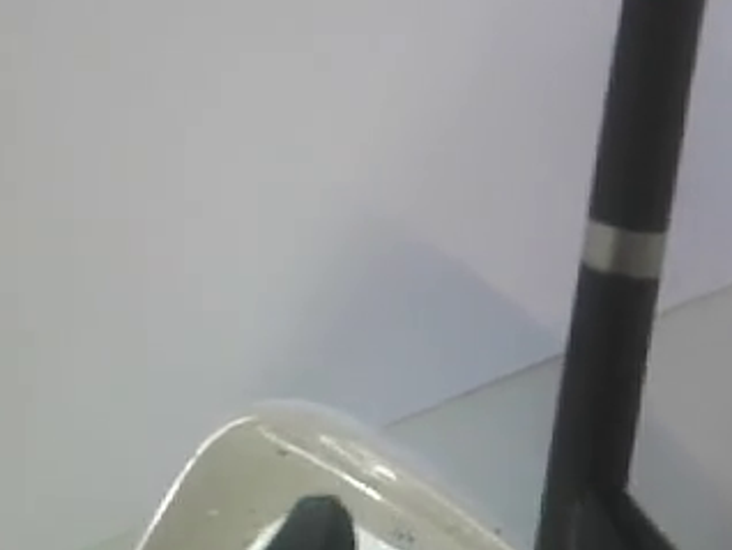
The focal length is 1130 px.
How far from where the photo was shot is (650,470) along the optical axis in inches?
6.84

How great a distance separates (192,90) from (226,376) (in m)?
0.058

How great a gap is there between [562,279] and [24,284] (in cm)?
14.8

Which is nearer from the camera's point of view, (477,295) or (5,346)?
(477,295)

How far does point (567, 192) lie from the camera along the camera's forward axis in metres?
0.176

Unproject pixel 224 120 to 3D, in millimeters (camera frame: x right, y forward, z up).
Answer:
(-27, 224, 30)

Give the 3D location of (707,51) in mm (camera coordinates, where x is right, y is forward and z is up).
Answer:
(48, 158, 32)

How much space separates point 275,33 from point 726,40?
88mm

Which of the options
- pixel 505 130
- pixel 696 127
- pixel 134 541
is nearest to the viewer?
pixel 696 127

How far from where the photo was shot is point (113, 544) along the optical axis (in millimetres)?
268

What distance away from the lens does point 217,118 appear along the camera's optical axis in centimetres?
22.5

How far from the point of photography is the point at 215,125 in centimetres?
22.6

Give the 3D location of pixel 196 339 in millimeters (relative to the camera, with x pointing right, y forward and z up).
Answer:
(-35, 239, -13)

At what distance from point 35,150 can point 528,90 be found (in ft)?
0.435

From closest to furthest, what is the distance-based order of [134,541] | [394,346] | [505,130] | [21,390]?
[505,130] < [394,346] < [134,541] < [21,390]

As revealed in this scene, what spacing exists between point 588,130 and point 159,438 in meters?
0.126

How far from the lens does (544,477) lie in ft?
0.604

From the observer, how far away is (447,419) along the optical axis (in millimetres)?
199

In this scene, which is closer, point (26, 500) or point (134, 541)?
point (134, 541)

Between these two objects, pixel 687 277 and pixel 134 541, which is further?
pixel 134 541

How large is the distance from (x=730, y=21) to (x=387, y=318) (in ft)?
0.262

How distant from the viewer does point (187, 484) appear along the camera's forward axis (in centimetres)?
20.6

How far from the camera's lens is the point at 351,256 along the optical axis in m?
0.208
